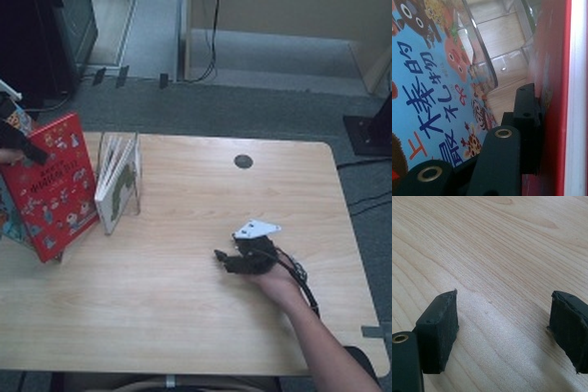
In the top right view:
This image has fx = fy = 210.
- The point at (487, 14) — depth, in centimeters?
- Close to 31.6 centimeters.
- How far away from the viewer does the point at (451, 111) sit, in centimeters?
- The camera is 18.9 centimeters from the point at (451, 111).
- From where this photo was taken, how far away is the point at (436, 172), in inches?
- That's 2.6 inches.
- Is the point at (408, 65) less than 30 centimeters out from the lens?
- yes
